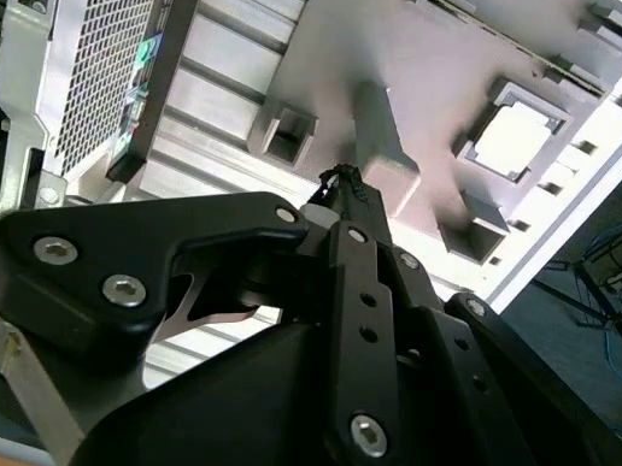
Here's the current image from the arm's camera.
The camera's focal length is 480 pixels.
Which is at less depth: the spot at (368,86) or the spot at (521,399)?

The spot at (521,399).

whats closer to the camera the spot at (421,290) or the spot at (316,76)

The spot at (421,290).

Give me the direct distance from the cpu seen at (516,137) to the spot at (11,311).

Roughly 337 mm.

